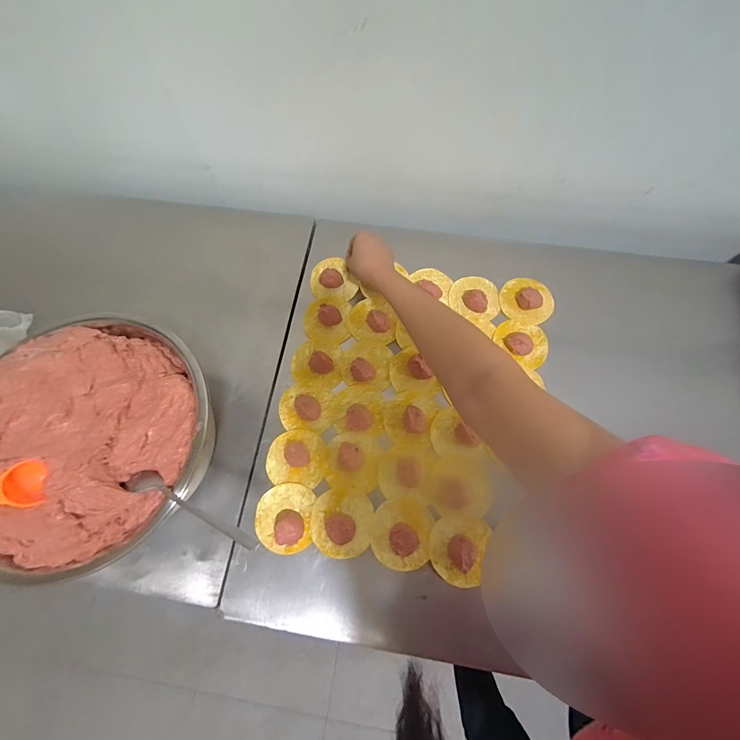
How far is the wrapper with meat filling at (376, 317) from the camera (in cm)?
54.7
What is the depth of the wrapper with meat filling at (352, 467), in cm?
47.8
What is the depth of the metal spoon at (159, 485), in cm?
35.5
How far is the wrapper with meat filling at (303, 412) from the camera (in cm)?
50.3
